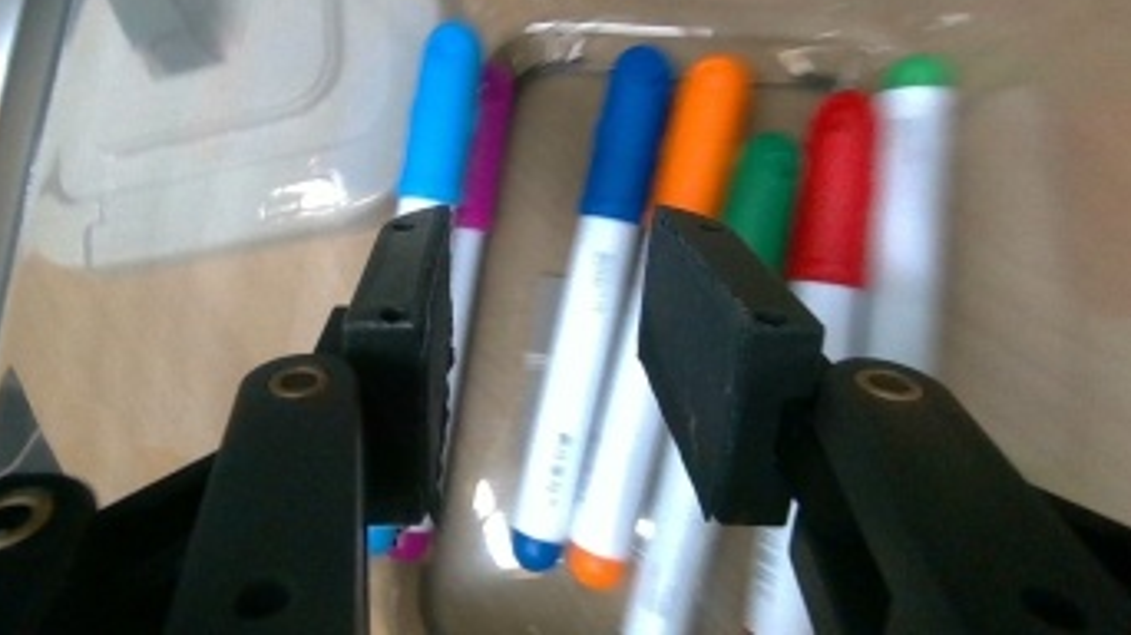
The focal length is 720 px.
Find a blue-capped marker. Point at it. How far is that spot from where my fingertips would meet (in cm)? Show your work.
Where the fingertips would meet: pixel (535, 279), depth ≈ 11.2 cm
Blue-capped marker: pixel (643, 77), depth ≈ 18.3 cm
Ahead = object depth - fingertip depth = 18.3 - 11.2 = 7.1 cm
Right of the fingertips ≈ 3.3 cm
Down from the fingertips ≈ -4.7 cm
Straight-line distance = √(ahead² + right² + down²) = √(7.1² + 3.3² + (-4.7)²) = 9.1 cm
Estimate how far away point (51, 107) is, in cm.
9.6
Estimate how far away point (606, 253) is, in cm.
17.9
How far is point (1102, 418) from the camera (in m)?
0.163
